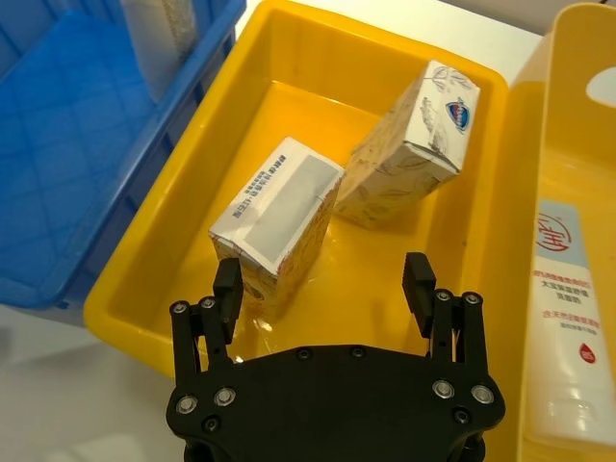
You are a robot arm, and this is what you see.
Need depth of the red round logo seen at (553, 233) from the camera. Tell me briefly.
Answer:
Close to 27.7 cm.
Would you say point (331, 299) sits under 40 cm away from the camera? Reply YES or NO.
Answer:
YES
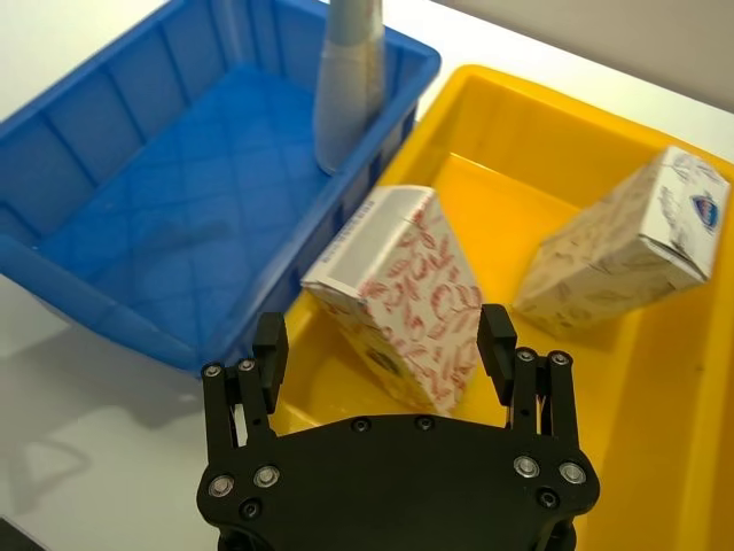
Need depth of the tilted cream box seen at (403, 297) from the camera. Tell me briefly.
Answer:
Close to 18.8 cm.
Would you say point (593, 284) sits under 9 cm away from the camera? Reply YES or NO.
Answer:
NO
